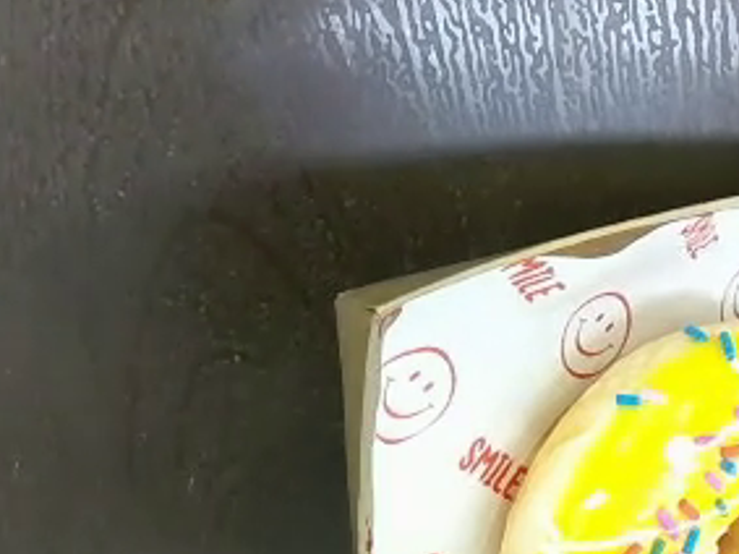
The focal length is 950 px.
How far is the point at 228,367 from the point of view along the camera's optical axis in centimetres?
20.8

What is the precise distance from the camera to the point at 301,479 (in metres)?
0.22

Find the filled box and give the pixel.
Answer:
(359,416)

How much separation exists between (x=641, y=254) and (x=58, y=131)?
4.68 inches

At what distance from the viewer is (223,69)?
0.19 metres

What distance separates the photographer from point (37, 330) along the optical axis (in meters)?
0.20

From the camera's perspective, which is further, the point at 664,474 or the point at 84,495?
the point at 84,495

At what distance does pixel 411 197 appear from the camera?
0.20m

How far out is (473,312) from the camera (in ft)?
0.50

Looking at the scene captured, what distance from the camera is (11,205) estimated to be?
0.19m

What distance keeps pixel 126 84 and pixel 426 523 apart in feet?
0.35

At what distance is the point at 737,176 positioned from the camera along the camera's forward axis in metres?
0.20

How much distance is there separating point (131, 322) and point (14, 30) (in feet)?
0.22

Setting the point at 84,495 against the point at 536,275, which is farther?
the point at 84,495

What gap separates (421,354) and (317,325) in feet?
0.20

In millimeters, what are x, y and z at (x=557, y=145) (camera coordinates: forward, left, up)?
(198, -40, 29)

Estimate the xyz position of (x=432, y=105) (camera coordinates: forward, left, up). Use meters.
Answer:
(0.194, -0.013, 0.036)
